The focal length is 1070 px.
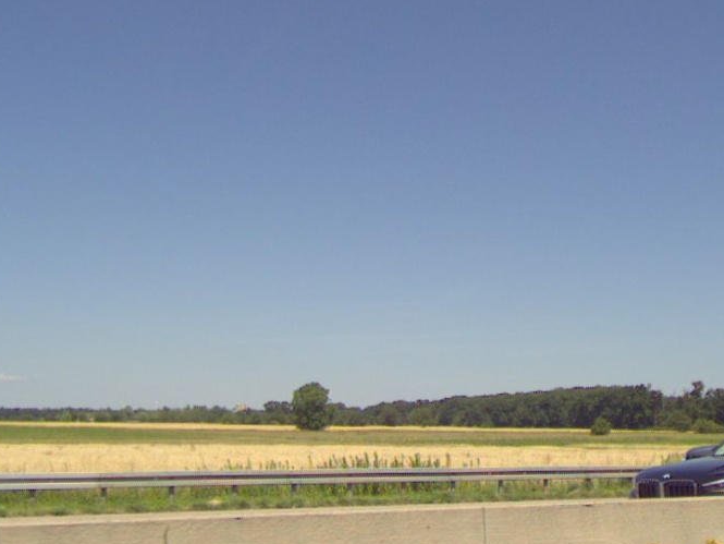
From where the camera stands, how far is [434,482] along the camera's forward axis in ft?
79.8

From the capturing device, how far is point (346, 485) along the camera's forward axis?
2360 centimetres

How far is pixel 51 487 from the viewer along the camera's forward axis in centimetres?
2413

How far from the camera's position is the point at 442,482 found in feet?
80.4

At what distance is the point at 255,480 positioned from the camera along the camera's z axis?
83.8 ft
